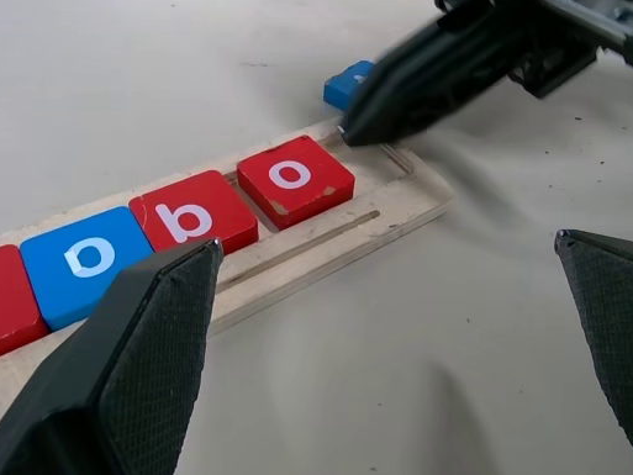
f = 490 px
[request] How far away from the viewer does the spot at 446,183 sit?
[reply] 6.8 inches
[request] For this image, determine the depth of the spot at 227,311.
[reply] 5.3 inches
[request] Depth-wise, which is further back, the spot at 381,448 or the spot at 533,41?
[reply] the spot at 533,41
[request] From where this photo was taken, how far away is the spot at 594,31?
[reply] 5.2 inches
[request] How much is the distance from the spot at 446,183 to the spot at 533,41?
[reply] 2.2 inches
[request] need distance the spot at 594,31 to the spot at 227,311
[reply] 5.1 inches
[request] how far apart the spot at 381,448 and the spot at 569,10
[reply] 5.3 inches
